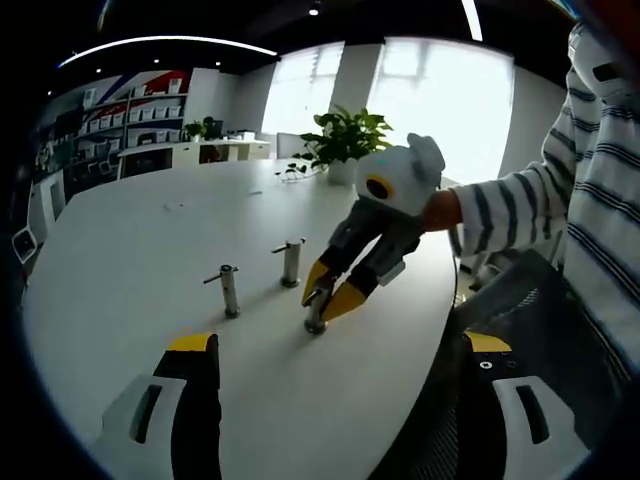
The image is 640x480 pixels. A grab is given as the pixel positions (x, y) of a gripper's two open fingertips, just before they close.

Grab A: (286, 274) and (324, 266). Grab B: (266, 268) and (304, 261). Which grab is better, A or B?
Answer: B

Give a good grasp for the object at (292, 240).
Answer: [[261, 269], [306, 258]]

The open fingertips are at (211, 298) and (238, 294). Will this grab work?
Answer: No

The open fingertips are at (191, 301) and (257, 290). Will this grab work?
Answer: Yes

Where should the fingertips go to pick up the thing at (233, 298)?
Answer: [[198, 297], [250, 290]]

